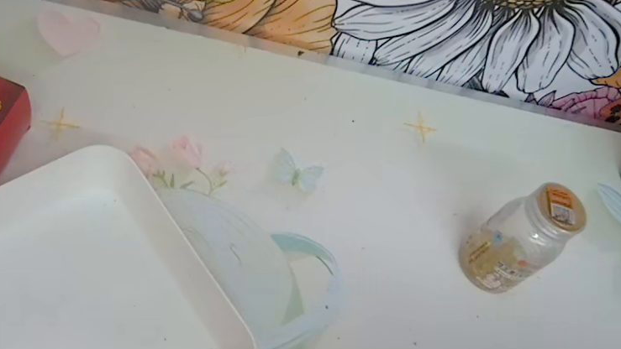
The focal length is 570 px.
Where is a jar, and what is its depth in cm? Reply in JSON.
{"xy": [529, 230], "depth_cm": 41.4}
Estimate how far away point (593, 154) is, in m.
0.59
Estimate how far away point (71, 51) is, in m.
0.48
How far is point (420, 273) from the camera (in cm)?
46.4
